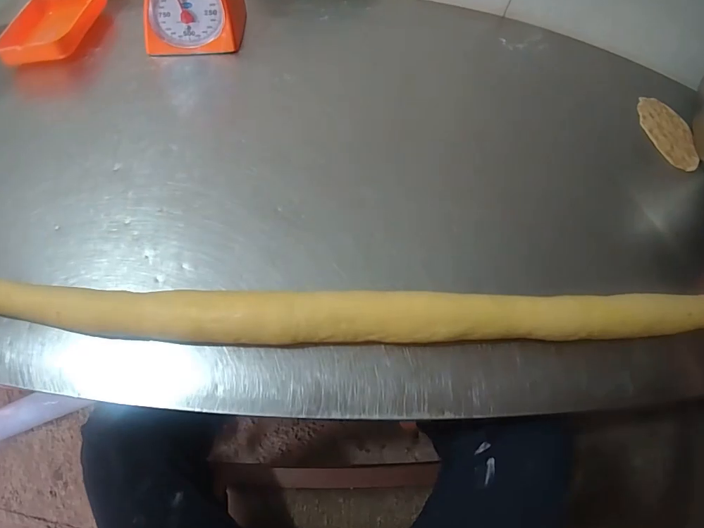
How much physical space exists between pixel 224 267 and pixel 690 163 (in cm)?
70.5

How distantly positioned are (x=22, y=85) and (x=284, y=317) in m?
0.529

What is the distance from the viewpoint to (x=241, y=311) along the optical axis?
0.323 m

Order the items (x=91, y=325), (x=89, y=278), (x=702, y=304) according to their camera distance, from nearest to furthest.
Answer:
1. (x=91, y=325)
2. (x=89, y=278)
3. (x=702, y=304)

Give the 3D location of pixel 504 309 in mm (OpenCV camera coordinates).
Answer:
(131, 37, 354)

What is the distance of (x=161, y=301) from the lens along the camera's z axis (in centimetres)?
31.6

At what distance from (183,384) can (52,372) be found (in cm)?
13.1

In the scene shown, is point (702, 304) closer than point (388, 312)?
No

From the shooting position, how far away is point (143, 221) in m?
0.380

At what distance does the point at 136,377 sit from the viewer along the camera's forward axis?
12.78 inches

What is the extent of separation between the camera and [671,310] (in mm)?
379

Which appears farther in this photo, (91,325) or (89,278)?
(89,278)

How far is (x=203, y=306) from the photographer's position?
32.0cm

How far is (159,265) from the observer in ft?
1.202

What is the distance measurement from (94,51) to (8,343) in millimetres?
412

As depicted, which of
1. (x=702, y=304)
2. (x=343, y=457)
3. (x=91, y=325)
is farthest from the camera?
(x=343, y=457)

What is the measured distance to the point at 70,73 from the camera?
460mm

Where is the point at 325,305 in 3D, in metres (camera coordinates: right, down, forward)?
(-0.020, 0.032, 0.335)

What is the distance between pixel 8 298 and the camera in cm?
30.2

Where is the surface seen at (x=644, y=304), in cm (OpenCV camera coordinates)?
(30.4, 3.6, 37.4)

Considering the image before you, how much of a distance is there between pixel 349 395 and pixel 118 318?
0.661 ft

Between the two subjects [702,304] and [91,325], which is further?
[702,304]

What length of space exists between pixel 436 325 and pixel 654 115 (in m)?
0.573
